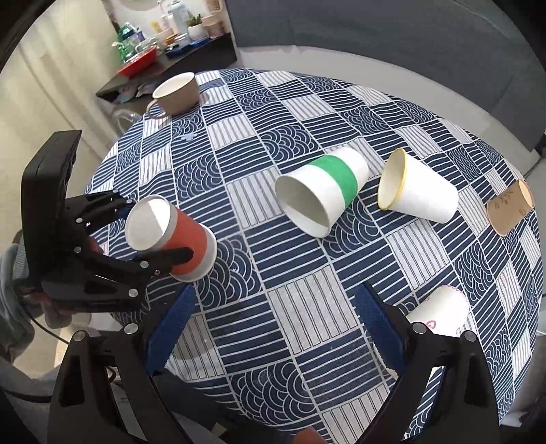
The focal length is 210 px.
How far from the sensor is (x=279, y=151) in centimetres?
28.8

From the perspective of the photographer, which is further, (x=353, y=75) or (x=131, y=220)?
(x=353, y=75)

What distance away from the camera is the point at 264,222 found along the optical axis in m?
0.24

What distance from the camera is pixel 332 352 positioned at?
176 mm

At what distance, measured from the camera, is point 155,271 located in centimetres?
14.6

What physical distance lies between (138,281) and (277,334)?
0.14 meters

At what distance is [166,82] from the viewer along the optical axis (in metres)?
0.34

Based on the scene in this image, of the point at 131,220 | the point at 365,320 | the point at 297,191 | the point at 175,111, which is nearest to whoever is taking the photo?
the point at 365,320

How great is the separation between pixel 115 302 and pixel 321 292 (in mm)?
185

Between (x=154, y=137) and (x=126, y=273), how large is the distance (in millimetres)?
345

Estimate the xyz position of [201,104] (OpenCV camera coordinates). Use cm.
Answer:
(-15.3, -26.4, 37.7)

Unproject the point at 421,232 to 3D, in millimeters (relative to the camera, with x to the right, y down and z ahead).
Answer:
(186, 6, 213)

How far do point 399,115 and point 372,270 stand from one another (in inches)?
12.09

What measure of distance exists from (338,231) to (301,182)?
8.3 centimetres

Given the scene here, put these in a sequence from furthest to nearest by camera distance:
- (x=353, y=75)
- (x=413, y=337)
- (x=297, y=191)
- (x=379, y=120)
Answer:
(x=353, y=75), (x=379, y=120), (x=297, y=191), (x=413, y=337)

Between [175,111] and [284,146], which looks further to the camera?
[175,111]

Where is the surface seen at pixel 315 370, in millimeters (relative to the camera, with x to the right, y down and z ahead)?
(42, 141, 169)

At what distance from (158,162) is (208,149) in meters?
0.10

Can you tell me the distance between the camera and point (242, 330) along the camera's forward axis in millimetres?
196

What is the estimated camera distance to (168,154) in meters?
0.32

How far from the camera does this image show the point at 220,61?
1.860 feet

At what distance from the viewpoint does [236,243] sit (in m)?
0.24

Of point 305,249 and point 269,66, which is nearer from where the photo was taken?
point 305,249
